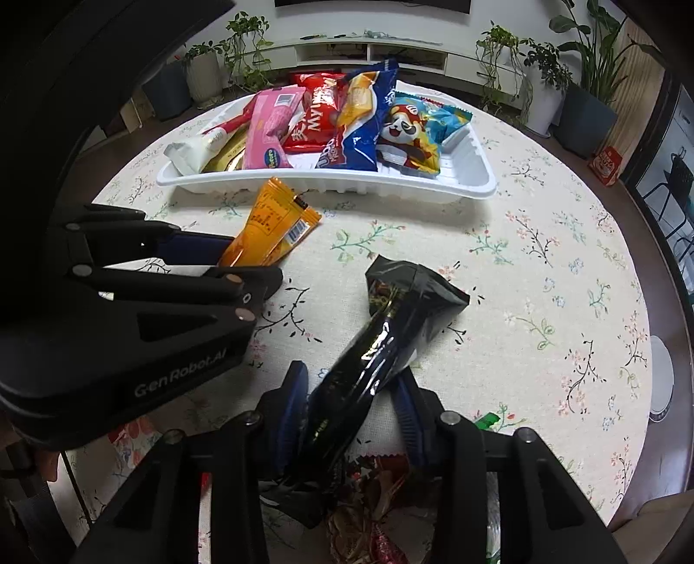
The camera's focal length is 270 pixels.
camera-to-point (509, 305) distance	14.2 cm
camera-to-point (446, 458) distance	5.9 cm
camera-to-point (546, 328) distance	13.3 cm
